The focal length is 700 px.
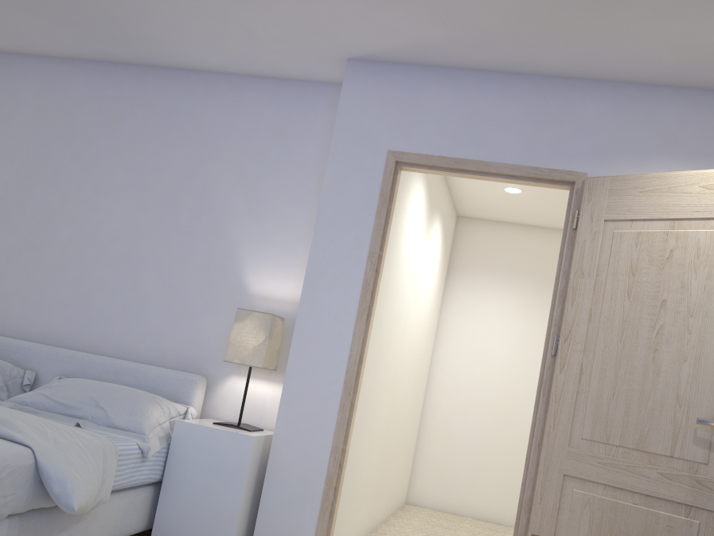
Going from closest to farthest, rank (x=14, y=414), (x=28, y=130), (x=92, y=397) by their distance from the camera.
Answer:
(x=14, y=414) < (x=92, y=397) < (x=28, y=130)

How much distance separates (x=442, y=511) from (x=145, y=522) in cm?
310

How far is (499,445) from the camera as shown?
5721mm

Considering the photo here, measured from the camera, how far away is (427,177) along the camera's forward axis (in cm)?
445

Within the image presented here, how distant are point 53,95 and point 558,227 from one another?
389 centimetres

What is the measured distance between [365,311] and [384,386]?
935 mm

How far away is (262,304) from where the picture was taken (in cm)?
377

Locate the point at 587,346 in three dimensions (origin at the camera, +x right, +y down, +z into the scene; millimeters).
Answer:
(983, 335, 2960)

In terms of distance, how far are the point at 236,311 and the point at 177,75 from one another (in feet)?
4.69

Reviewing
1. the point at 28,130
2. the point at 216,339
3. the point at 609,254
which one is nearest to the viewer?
the point at 609,254

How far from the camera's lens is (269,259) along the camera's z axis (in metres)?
3.81

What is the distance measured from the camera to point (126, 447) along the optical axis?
2968 mm

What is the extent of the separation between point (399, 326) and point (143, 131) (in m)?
1.88

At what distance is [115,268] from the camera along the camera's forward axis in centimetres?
401

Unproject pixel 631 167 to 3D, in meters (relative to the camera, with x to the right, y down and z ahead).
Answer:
(1.24, -0.45, 3.18)

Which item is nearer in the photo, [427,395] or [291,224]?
[291,224]

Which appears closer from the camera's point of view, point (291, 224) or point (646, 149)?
point (646, 149)

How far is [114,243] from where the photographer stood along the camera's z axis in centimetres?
404

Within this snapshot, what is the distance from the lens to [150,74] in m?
4.20

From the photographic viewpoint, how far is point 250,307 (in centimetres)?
378

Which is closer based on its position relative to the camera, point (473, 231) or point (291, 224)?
point (291, 224)

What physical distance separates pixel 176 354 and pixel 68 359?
0.56 metres

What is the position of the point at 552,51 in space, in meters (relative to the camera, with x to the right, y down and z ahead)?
(0.86, -0.94, 3.13)
